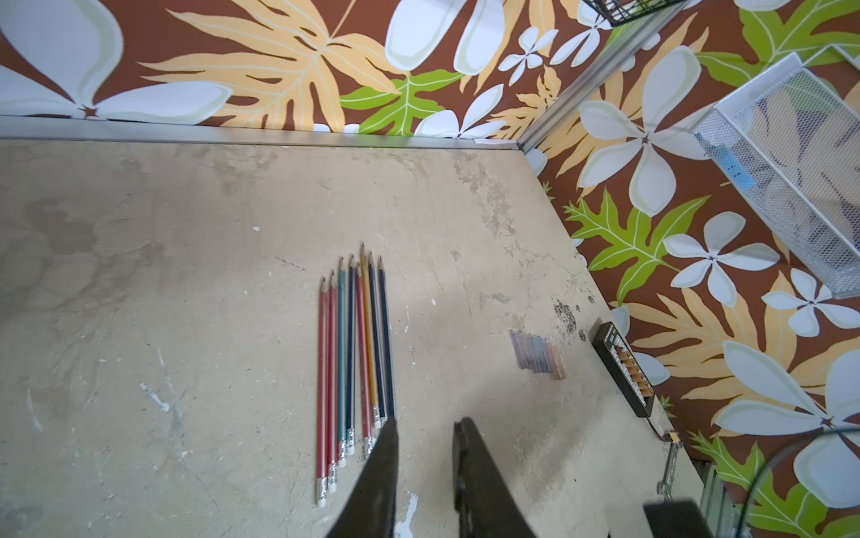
the red pencil at <324, 288> left-right relation to gripper:
Left.
the red pencil at <324, 288> ahead of fingertips along the approach axis:
0.208 m.
